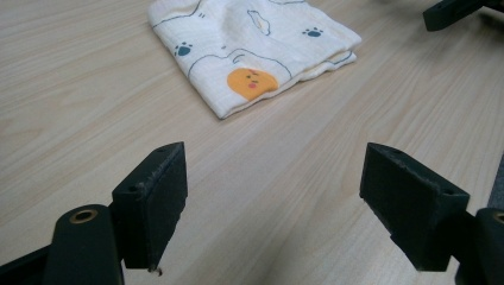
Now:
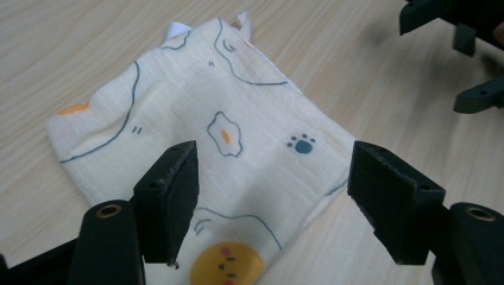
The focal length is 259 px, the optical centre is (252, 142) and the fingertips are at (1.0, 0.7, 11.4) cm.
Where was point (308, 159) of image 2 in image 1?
[317, 40]
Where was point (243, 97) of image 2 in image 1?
[273, 10]
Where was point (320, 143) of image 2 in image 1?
[326, 32]
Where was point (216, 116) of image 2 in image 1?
[254, 13]
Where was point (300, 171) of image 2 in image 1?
[310, 45]
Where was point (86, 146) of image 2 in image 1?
[171, 15]
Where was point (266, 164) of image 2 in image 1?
[287, 40]
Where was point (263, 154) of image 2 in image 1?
[284, 36]
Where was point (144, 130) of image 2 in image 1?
[206, 16]
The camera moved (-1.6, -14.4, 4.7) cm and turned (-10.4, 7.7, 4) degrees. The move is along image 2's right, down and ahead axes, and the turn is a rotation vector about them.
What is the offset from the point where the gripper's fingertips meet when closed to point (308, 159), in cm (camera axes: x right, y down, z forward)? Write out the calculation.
Match in image 1: (317, 40)
Lens distortion: small
Without the rotation = (317, 40) rotated by (10.4, -7.7, -4) degrees = (276, -19)
Parallax in y = -19 - 159 = -178 px
Pixels from centre = -19 - 142 = -161 px
Depth = (focal length * move down - pixels from centre * move ahead) / parallax = (259 * (-14.4) - (-161) * 4.7) / (-178) = (-3729.6 - (-756.7)) / (-178) = -2972.9 / (-178) = 16.7 cm
Right of the camera = (x - centre x) * depth / focal length = (308 - 252) * 16.7 / 259 = 3.6 cm
Down from the camera = (y - centre y) * depth / focal length = (159 - 142) * 16.7 / 259 = 1.1 cm
Offset = (right, down, depth) - fingertips = (3.6, 1.1, 16.7) - (1.0, 0.7, 11.4) = (2.6, 0.4, 5.3) cm
Between the fingers? no
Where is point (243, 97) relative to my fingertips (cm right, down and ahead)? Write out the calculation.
Match in image 1: (273, 10)
Lens distortion: small
Without the rotation = (273, 10) rotated by (10.4, -7.7, -4) degrees = (226, -56)
Parallax in y = -56 - 97 = -153 px
Pixels from centre = -56 - 142 = -198 px
Depth = (focal length * move down - pixels from centre * move ahead) / parallax = (259 * (-14.4) - (-198) * 4.7) / (-153) = (-3729.6 - (-930.6)) / (-153) = -2799 / (-153) = 18.3 cm
Right of the camera = (x - centre x) * depth / focal length = (243 - 252) * 18.3 / 259 = -0.6 cm
Down from the camera = (y - centre y) * depth / focal length = (97 - 142) * 18.3 / 259 = -3.2 cm
Offset = (right, down, depth) - fingertips = (-0.6, -3.2, 18.3) - (1.0, 0.7, 11.4) = (-1.6, -3.9, 6.9) cm
Between the fingers? no
